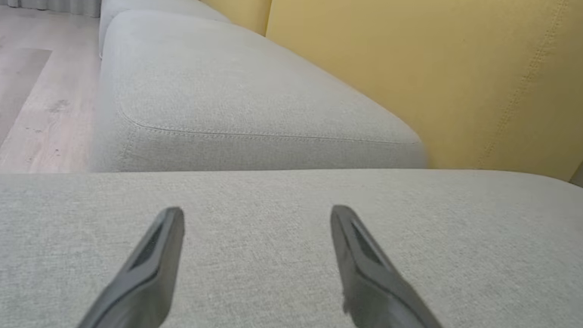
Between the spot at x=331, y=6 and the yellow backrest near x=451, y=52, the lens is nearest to the yellow backrest near x=451, y=52.
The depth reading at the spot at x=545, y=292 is 0.249 meters.
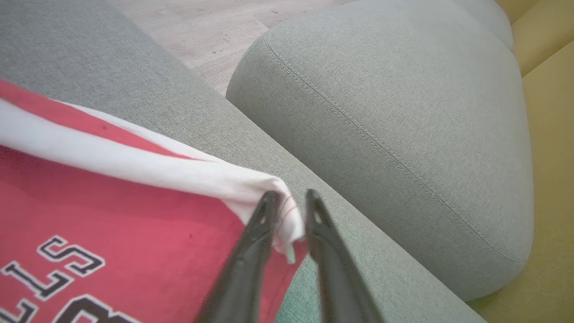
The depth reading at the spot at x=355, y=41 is 0.369 meters.
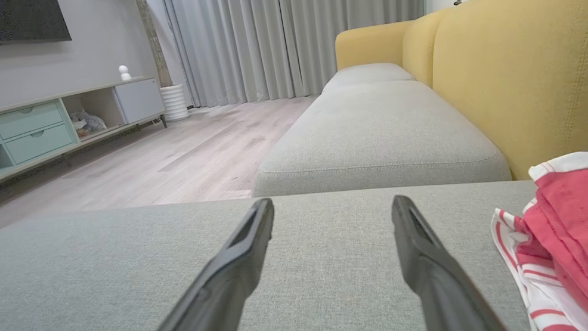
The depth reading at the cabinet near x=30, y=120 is 1.939 meters.
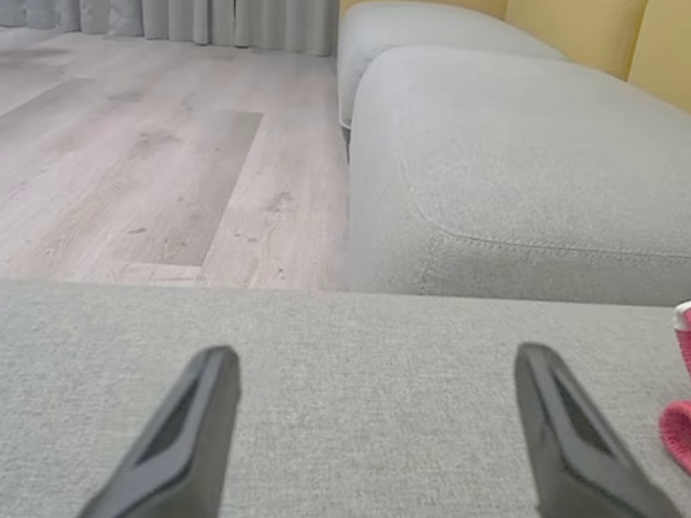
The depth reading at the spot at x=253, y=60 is 3.255 meters.
